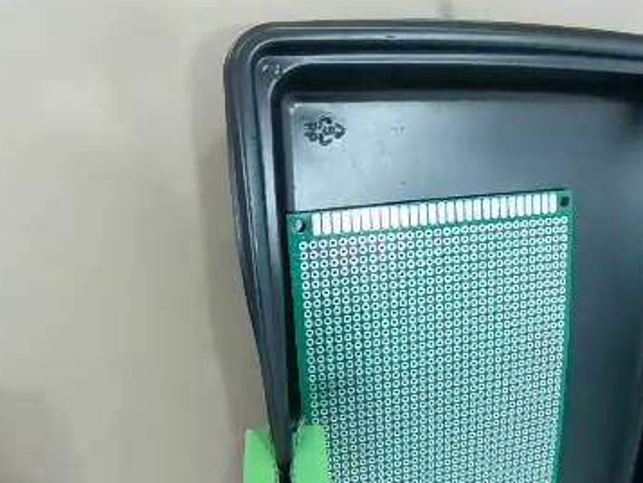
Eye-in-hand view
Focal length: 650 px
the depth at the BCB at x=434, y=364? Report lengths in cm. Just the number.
16.1
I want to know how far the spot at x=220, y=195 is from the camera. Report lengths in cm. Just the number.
15.3
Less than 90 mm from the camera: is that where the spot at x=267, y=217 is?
no
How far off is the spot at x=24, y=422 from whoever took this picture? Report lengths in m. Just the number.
0.151
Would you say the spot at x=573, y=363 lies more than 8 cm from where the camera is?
yes
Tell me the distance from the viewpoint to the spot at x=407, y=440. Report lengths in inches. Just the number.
6.5
